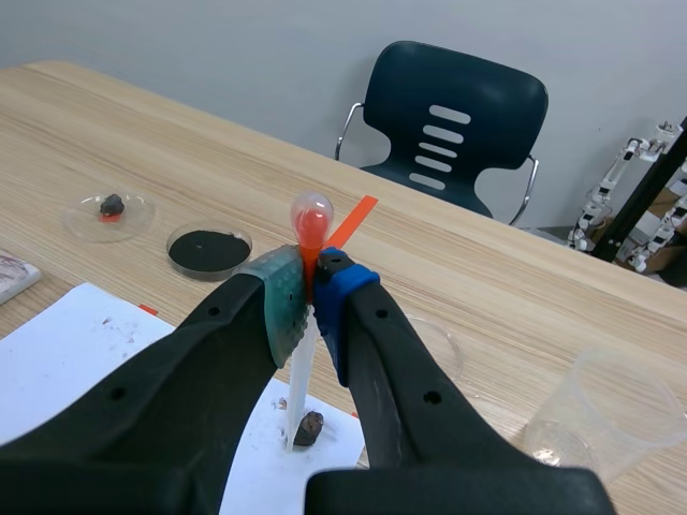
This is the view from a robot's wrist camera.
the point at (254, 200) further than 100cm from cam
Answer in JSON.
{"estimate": false}
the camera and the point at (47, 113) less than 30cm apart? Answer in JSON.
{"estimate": false}
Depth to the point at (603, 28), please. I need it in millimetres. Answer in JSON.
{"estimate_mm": 1290}
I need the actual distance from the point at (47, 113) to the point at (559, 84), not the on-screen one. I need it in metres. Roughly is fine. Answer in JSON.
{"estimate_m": 1.46}
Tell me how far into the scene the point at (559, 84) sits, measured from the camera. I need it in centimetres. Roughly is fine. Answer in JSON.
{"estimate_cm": 142}
